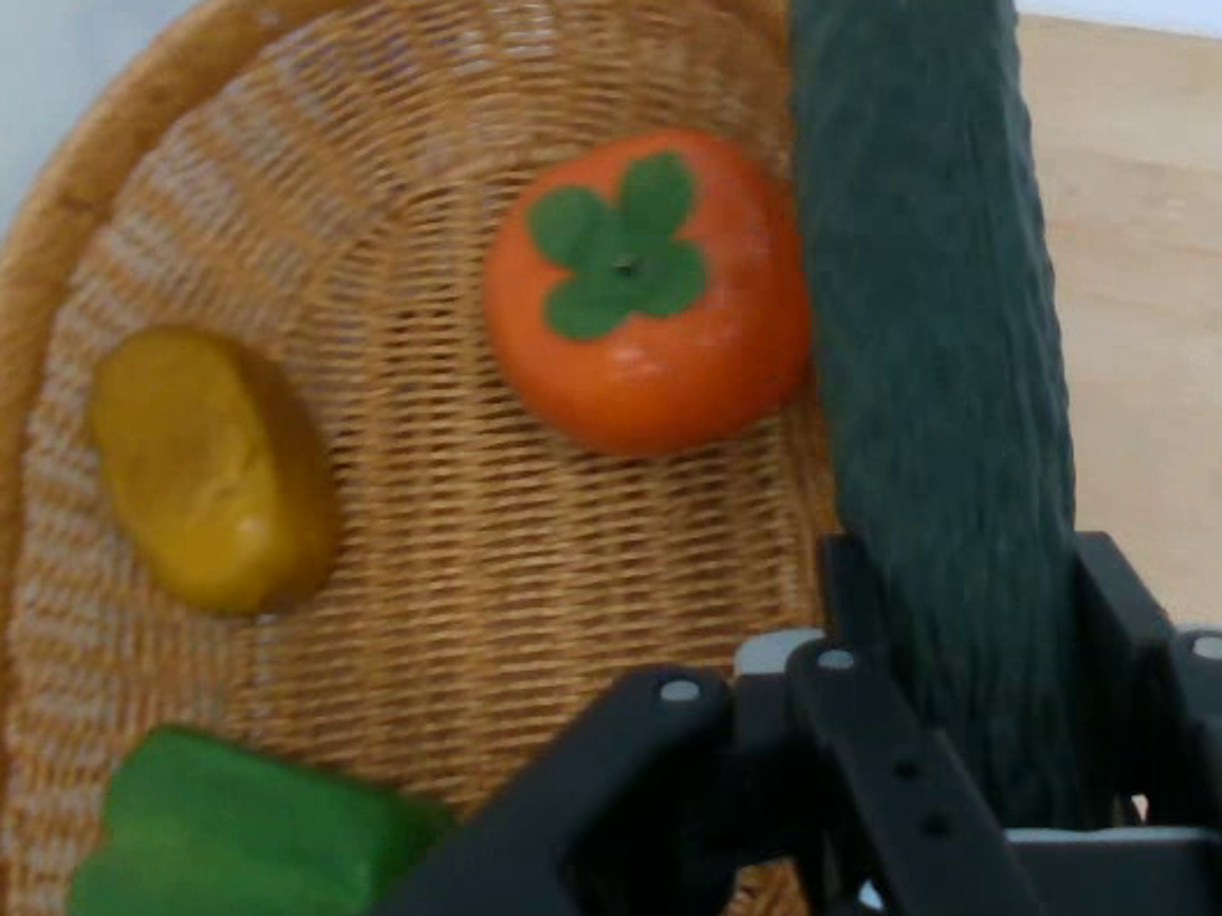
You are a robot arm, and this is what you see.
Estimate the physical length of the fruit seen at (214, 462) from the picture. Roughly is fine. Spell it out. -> eighty-six millimetres
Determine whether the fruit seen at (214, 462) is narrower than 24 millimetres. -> no
